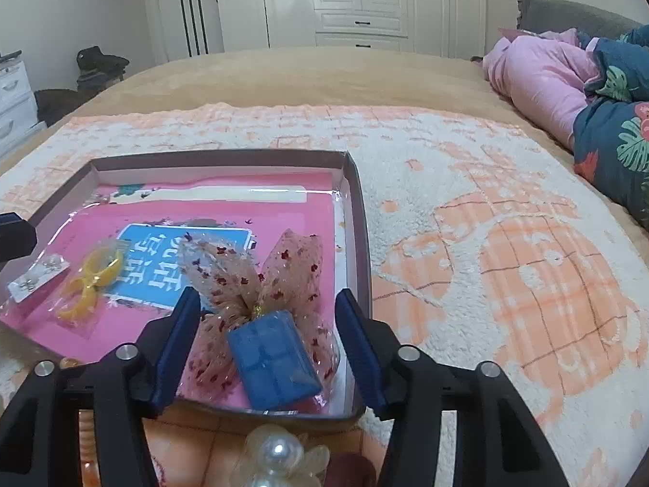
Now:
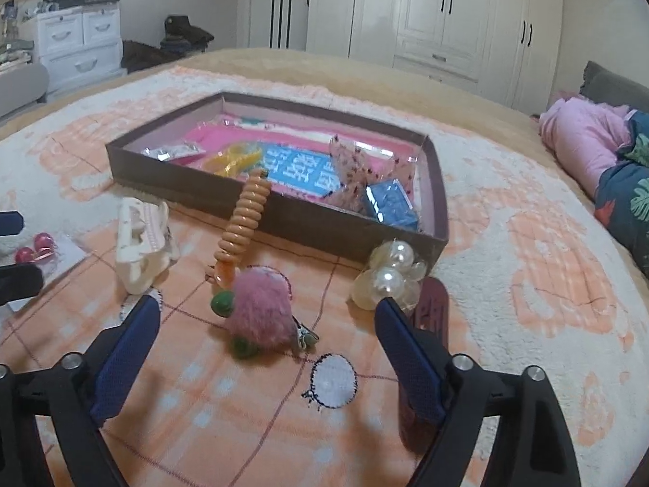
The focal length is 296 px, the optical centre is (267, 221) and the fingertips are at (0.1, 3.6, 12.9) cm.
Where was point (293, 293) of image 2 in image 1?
[167, 483]
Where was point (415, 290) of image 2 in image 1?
[313, 486]
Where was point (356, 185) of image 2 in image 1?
[226, 311]
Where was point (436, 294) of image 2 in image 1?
[350, 477]
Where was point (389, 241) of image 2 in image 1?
[262, 441]
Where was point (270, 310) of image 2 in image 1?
out of view
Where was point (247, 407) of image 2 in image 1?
out of view
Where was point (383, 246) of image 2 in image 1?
[257, 447]
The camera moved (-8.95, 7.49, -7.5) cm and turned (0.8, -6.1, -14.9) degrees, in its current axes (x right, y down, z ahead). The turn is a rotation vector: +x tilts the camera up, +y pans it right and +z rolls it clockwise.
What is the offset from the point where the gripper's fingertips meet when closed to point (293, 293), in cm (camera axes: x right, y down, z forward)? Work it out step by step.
Same point in image 1: (167, 483)
Lens distortion: too large to triangulate
Depth: about 17.9 cm
Right of the camera = (x - centre x) * depth / focal length = (293 - 267) * 17.9 / 296 = 1.6 cm
Down from the camera = (y - centre y) * depth / focal length = (293 - 221) * 17.9 / 296 = 4.4 cm
Offset = (right, down, depth) - fingertips = (1.6, 4.4, 17.9) - (0.1, 3.6, 12.9) = (1.5, 0.8, 5.0) cm
Between the fingers? no
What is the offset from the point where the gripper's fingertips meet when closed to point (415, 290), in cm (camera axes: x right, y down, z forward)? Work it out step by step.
Same point in image 1: (313, 486)
Lens distortion: too large to triangulate
Depth: about 15.5 cm
Right of the camera: about 8.7 cm
Down from the camera: about 4.0 cm
Offset = (right, down, depth) - fingertips = (8.7, 4.0, 15.5) - (0.1, 3.6, 12.9) = (8.6, 0.4, 2.6) cm
Between the fingers? no
